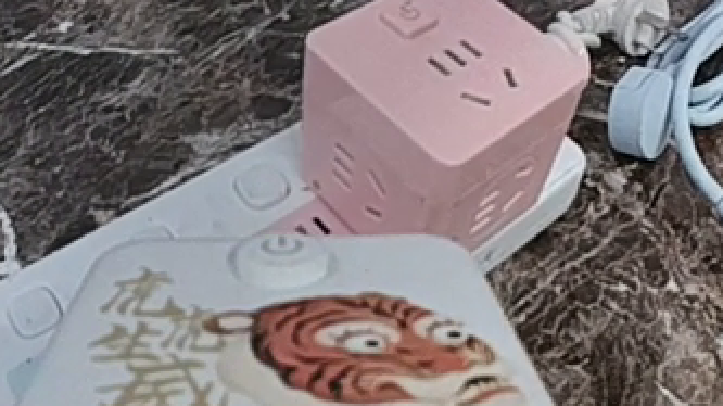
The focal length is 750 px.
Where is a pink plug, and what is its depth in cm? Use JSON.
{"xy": [441, 98], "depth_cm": 18.5}
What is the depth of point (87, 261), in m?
0.23
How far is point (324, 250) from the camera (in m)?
0.10
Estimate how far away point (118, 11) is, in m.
0.36
